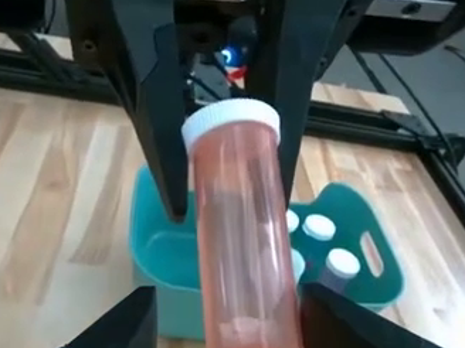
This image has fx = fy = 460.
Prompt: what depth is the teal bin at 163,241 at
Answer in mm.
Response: 426 mm

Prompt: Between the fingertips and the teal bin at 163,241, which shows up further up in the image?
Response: the teal bin at 163,241

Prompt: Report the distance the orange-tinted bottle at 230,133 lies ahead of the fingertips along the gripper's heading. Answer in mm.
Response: 16 mm

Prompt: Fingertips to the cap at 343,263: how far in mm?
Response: 272 mm

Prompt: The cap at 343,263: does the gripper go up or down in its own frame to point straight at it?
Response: down

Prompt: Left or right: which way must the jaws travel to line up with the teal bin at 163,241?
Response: left

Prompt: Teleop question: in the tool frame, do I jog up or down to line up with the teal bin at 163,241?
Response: down

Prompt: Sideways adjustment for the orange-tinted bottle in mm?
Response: left: 2 mm

